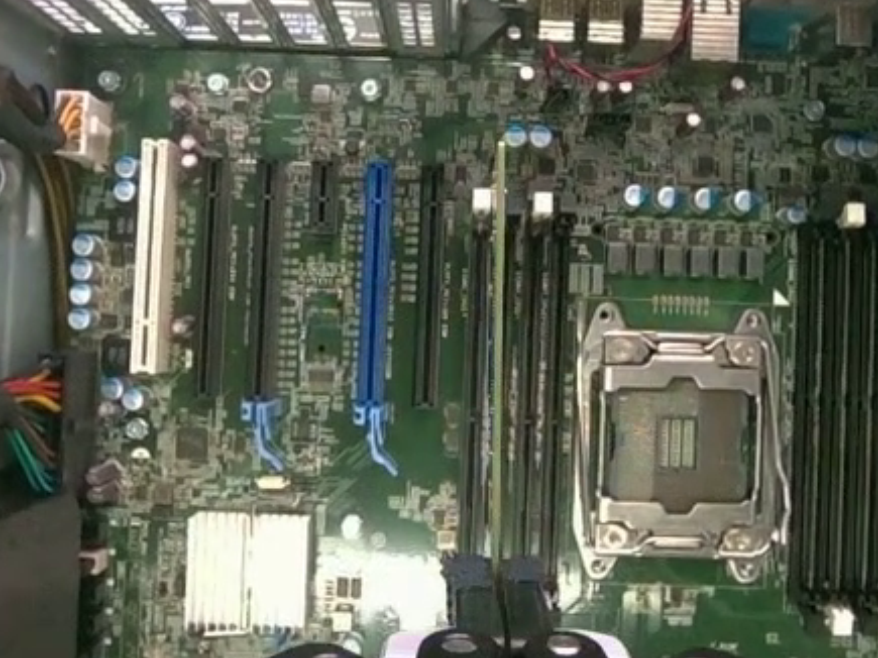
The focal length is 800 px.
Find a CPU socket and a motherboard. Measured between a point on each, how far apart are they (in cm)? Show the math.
CPU socket: at (679, 463), depth ≈ 29.7 cm
Motherboard: at (412, 311), depth ≈ 30.1 cm
Difference in the image plane ≈ 11.5 cm
Depth difference = 30.1 − 29.7 = 0.4 cm
Distance = √(difference in the image plane² + depth difference²) = √(11.5² + 0.4²) = 11.5 cm
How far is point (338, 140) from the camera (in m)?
0.303
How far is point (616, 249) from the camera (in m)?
0.298
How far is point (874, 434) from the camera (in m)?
0.296
